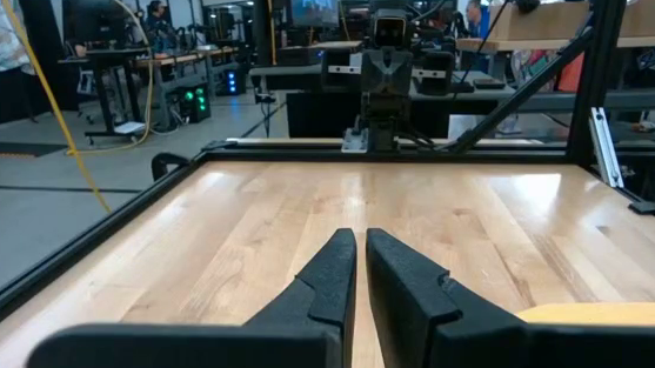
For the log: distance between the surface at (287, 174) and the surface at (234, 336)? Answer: 67.1 centimeters
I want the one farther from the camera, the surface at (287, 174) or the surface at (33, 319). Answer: the surface at (287, 174)
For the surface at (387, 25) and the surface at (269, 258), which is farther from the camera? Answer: the surface at (387, 25)
